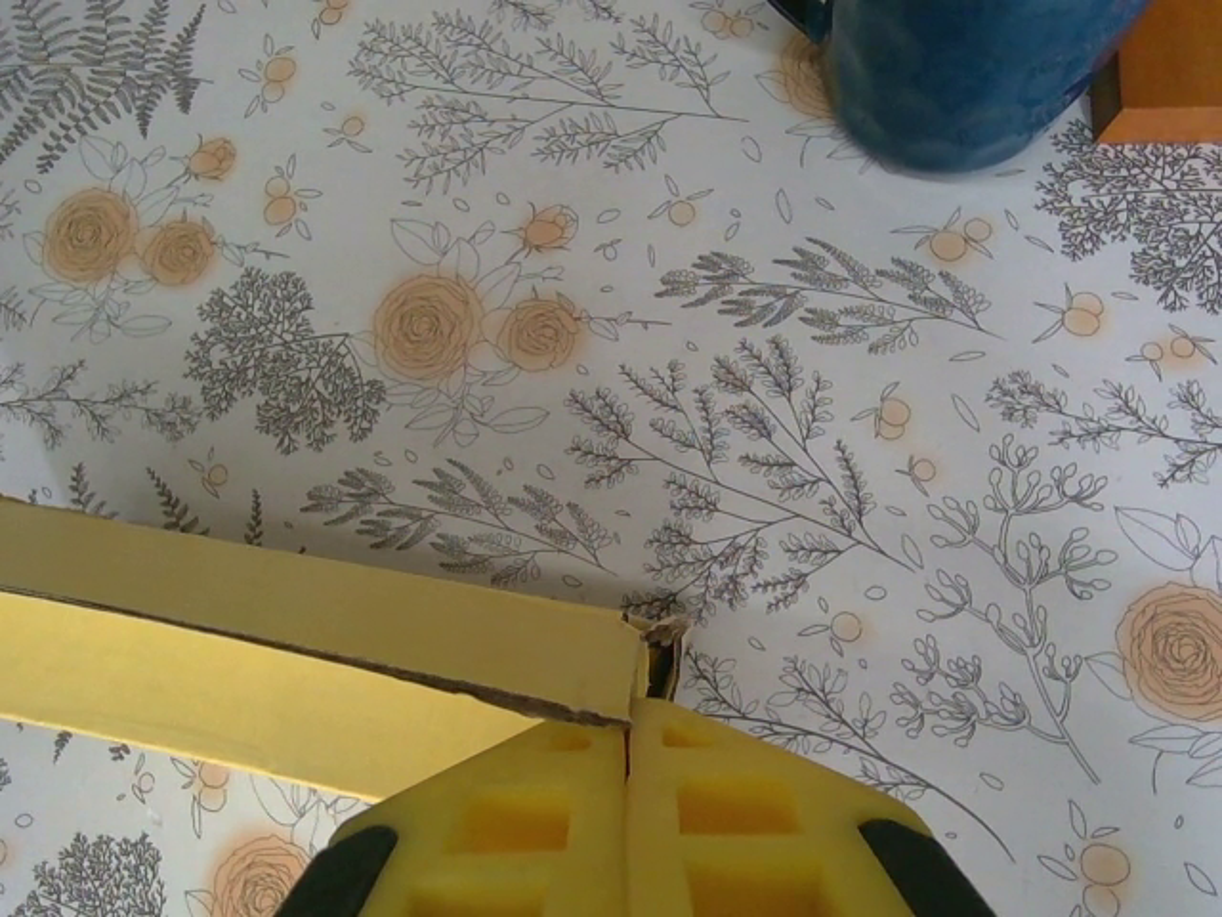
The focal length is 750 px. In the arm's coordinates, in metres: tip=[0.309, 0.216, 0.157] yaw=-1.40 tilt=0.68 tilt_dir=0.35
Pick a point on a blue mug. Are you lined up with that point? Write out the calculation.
Blue mug: pixel (940, 85)
Spot straight below the gripper: (684, 674)
Offset right in the image ≈ 0.078 m
Offset up in the image ≈ 0.159 m
Image right, in the arm's axes = (cos(yaw), sin(yaw)) = (cos(-1.40), sin(-1.40)) = (0.170, -0.985)
Image up, in the arm's axes = (-sin(yaw), cos(yaw)) = (0.985, 0.170)
Move = offset right * image right + offset up * image up = 0.078 * (0.170, -0.985) + 0.159 * (0.985, 0.170) = (0.170, -0.050) m
Goal = tip + move = (0.309, 0.216) + (0.170, -0.050) = (0.479, 0.166) m
Length of the move = sqrt(0.170^2 + (-0.050)^2) = 0.177 m
Lined up (within 0.02 m)? 0.177 >= 0.02, so no
